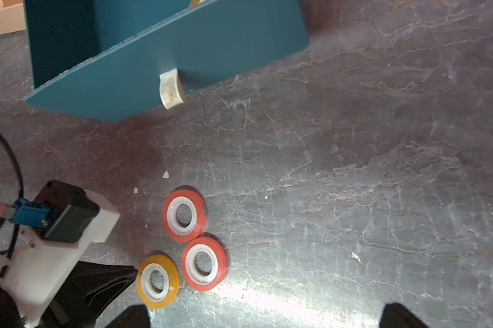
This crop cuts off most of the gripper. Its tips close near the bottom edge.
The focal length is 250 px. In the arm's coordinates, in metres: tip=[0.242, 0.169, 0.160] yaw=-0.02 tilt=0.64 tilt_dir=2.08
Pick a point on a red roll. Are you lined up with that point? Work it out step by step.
Red roll: at (201, 281)
Where the gripper would land if it went straight down: (319, 248)
Error right in the picture ≈ -0.123 m
Error up in the picture ≈ -0.039 m
Picture right, in the arm's axes = (cos(yaw), sin(yaw)) = (cos(-0.02), sin(-0.02)) = (1.000, -0.020)
Picture up, in the arm's axes = (-sin(yaw), cos(yaw)) = (0.020, 1.000)
Move = error right × picture right + error up × picture up = -0.123 × (1.000, -0.020) + (-0.039) × (0.020, 1.000) = (-0.124, -0.037) m
New position = tip + move = (0.242, 0.169) + (-0.124, -0.037) = (0.118, 0.132) m
Distance to move = √((-0.124)² + (-0.037)²) = 0.129 m
Lined up (within 0.02 m)? 0.129 ≥ 0.02, so no
